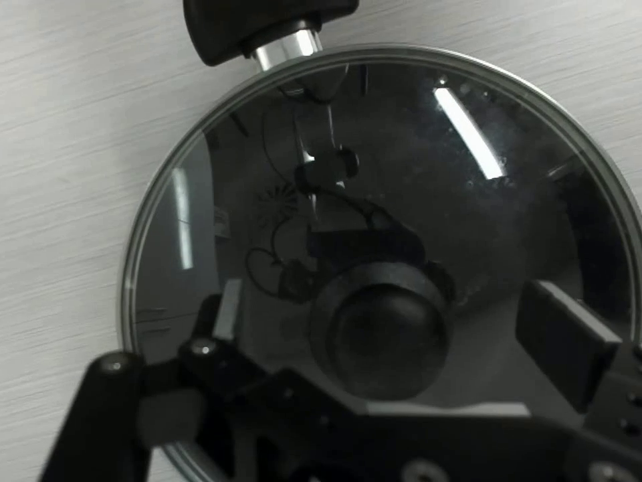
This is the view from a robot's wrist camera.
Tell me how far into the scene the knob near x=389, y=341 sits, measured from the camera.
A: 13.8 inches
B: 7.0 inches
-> B
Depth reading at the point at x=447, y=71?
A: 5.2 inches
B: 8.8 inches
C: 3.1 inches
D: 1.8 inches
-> B
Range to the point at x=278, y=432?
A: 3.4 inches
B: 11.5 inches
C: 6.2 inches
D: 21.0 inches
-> A
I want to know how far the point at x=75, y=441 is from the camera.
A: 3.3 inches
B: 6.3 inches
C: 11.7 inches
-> A
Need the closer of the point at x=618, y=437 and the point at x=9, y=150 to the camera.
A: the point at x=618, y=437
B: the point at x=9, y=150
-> A
